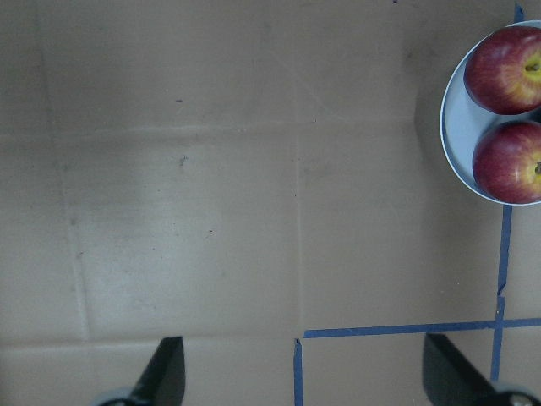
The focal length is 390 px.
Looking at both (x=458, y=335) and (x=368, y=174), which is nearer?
(x=368, y=174)

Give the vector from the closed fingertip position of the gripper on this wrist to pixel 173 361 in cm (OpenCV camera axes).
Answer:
(-4.5, -0.5, -2.8)

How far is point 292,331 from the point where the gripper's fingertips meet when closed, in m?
0.31

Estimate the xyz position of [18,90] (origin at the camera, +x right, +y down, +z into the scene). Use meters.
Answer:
(-0.258, -0.117, 0.397)

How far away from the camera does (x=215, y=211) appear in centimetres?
42.5

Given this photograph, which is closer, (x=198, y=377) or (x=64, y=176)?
(x=64, y=176)

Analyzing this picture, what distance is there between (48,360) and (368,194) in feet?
1.36

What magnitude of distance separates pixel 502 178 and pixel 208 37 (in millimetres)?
313

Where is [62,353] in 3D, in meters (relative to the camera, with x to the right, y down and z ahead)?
(-0.243, 0.173, 0.453)

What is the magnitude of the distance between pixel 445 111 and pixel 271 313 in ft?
0.94

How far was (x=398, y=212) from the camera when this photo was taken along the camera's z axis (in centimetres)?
42.9

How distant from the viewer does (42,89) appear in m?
0.40

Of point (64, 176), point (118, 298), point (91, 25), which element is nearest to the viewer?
point (91, 25)

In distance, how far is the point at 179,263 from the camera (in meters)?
0.44

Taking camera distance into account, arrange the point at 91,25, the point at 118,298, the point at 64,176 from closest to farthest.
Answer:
the point at 91,25
the point at 64,176
the point at 118,298

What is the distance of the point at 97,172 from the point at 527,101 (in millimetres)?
417

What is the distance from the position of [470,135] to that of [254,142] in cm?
22.5

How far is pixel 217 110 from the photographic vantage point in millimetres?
405

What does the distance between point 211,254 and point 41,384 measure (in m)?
0.26

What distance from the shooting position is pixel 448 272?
0.44m

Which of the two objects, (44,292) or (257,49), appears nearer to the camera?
(257,49)

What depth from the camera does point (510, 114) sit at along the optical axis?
1.202 feet

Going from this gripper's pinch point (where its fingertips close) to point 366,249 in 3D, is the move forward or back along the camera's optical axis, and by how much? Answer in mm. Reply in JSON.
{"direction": "forward", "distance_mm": 276}

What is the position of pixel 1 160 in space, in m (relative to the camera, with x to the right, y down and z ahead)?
(-0.284, -0.047, 0.411)

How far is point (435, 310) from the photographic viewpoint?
1.485ft

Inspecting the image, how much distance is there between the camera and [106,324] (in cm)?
44.7

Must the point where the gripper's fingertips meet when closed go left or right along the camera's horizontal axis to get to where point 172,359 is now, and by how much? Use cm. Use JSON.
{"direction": "left", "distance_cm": 4.5}
